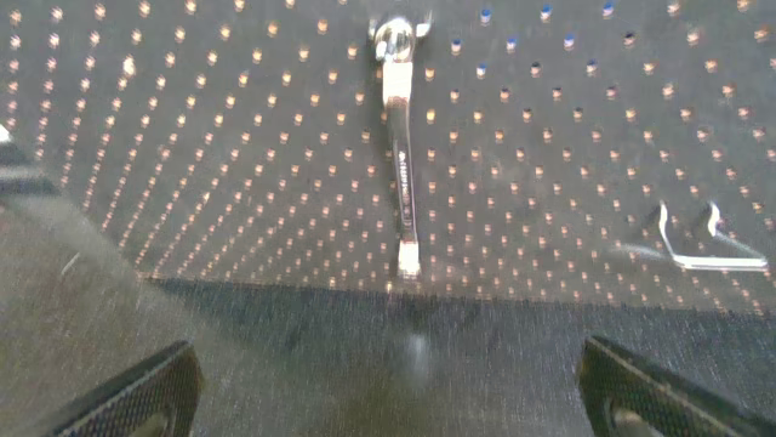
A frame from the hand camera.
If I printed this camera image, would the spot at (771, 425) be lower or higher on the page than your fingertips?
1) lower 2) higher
1) lower

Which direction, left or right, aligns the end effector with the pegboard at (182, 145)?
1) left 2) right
1) left

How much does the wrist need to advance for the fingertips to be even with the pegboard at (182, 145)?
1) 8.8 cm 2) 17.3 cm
2) 17.3 cm

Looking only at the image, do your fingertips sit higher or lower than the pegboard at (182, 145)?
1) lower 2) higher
1) lower

